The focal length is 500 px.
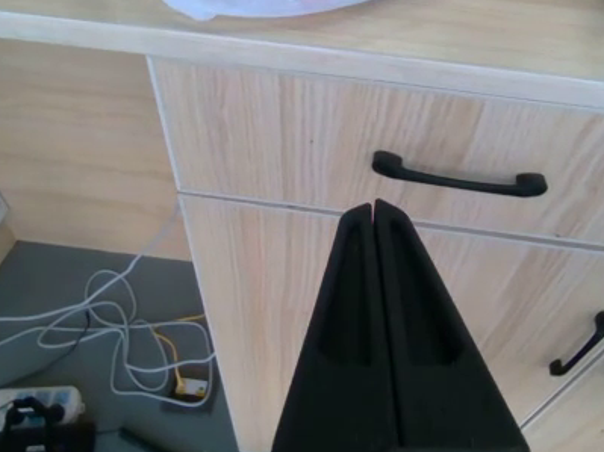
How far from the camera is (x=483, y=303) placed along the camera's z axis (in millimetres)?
471

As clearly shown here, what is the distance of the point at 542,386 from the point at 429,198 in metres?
0.362

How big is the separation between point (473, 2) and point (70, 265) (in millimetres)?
1262

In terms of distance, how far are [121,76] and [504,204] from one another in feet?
2.618

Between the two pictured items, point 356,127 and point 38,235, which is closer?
point 356,127

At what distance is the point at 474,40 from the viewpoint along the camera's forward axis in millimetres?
316

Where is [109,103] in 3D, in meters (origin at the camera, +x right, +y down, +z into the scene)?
(-0.367, -0.236, 1.001)

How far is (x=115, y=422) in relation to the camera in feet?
3.614

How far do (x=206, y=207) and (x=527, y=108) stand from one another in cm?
25.8

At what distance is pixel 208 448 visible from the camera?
1.067m

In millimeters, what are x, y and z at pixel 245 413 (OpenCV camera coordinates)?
(-86, 300, 797)

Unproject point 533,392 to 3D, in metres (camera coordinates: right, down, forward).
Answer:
(0.292, 0.209, 0.602)

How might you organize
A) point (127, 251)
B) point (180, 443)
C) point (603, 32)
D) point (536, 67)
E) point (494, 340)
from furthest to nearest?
point (127, 251) → point (180, 443) → point (494, 340) → point (603, 32) → point (536, 67)

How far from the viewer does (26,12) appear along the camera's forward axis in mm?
337

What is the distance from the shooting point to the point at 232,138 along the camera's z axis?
0.361m

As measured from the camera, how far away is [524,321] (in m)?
0.485

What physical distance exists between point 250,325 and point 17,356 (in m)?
0.881

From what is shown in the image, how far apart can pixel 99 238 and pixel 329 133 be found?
1.143 m

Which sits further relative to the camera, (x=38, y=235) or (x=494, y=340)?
(x=38, y=235)

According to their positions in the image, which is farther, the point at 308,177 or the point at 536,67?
the point at 308,177

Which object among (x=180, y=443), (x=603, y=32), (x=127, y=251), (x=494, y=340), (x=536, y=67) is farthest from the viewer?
(x=127, y=251)

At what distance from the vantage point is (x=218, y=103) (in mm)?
340

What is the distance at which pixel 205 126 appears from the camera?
35.8 cm
